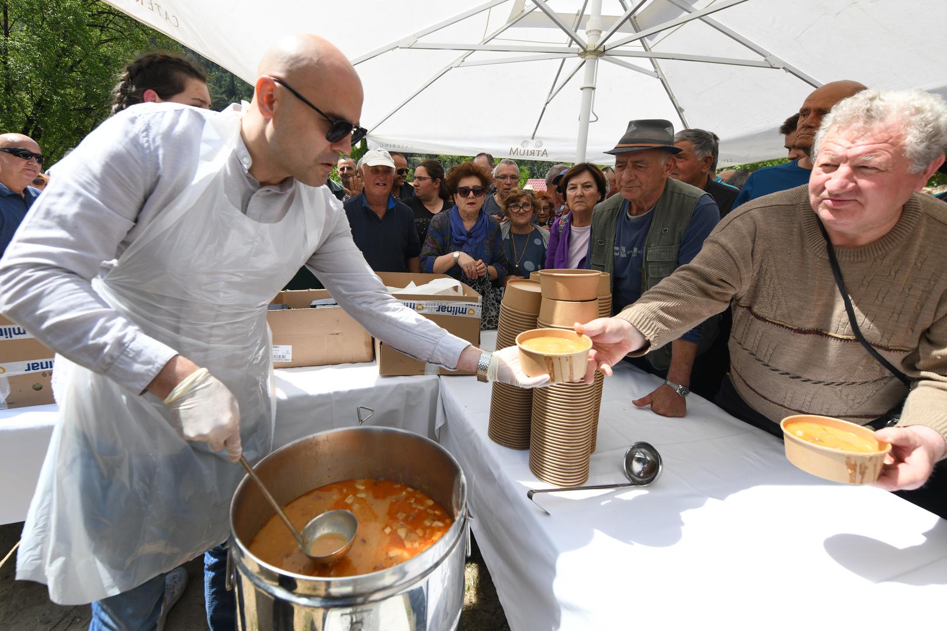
Operator: which of the black-framed glasses at <335, 123> and the umbrella rib at <488, 47> does the camera see from farther away
[A] the black-framed glasses [B] the umbrella rib
Robot: [B] the umbrella rib
Operator: which of the cardboard box at <434, 312> and the metal ladle at <632, 467> does the camera see from farther away
[A] the cardboard box [B] the metal ladle
Robot: [A] the cardboard box
Operator: which of the spot at <204, 478> and the spot at <141, 226> does the camera see from farther away
[A] the spot at <141, 226> [B] the spot at <204, 478>
Robot: [B] the spot at <204, 478>
Operator: which of the spot at <741, 249> and the white latex glove at <207, 412> does the camera see from farther away
[A] the white latex glove at <207, 412> [B] the spot at <741, 249>
Robot: [B] the spot at <741, 249>
Operator: What distance is the spot at <312, 116> from the camera at?
[A] 92 centimetres [B] 47 centimetres
Robot: [A] 92 centimetres
Operator: What is the distance between the umbrella rib at <488, 47> and the metal ladle at <632, 467>, measured point to point?
[A] 106 centimetres [B] 228 centimetres
Robot: [B] 228 centimetres
